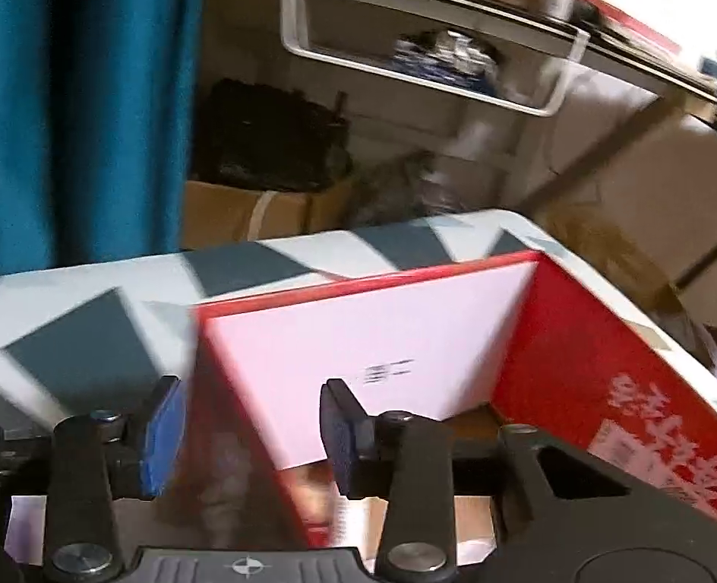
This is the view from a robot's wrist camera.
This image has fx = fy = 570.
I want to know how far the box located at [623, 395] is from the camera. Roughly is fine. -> 0.30 m
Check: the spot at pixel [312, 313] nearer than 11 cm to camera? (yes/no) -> no
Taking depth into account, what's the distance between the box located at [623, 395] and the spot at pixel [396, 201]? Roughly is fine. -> 0.83 m
